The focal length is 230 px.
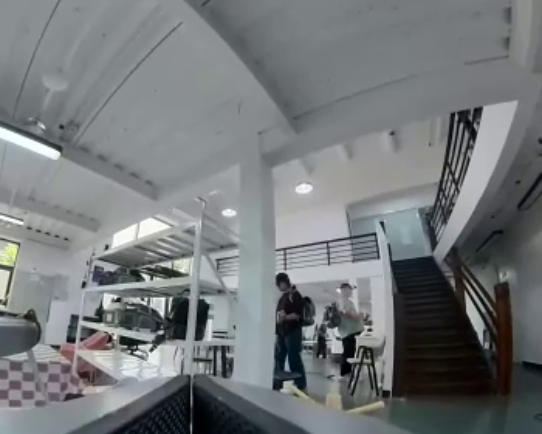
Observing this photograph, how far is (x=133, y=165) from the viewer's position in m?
2.40

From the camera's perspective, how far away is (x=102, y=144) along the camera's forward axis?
202.7 cm

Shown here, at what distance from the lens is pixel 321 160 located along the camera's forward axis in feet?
23.92

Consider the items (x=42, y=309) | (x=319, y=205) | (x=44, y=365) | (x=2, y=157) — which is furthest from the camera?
(x=319, y=205)

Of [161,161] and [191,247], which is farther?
[161,161]

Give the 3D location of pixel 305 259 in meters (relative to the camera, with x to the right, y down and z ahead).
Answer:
(1.111, 1.299, 7.451)

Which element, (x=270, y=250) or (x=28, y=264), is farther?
(x=28, y=264)

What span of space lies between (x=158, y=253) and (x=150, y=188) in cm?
104.7

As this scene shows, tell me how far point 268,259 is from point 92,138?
209.4 centimetres

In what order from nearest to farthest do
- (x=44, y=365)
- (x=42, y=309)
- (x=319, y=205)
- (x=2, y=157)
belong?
(x=44, y=365), (x=2, y=157), (x=42, y=309), (x=319, y=205)

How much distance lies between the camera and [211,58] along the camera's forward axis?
1521mm

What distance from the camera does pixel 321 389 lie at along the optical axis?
268.7 centimetres

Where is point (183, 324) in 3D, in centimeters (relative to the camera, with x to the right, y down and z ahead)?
(-51.1, 65.4, 124.8)

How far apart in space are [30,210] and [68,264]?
2056 millimetres

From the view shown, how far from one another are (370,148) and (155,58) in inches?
260.85

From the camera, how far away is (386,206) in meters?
7.94

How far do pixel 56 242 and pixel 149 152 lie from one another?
401.6cm

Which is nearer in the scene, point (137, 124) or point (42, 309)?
point (137, 124)

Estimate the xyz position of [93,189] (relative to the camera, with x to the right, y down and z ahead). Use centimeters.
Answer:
(-239.8, -49.2, 267.0)

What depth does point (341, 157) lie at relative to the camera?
282.23 inches

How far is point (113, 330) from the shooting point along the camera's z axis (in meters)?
1.56

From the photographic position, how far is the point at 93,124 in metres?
1.77

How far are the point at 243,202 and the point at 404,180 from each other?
6.64m
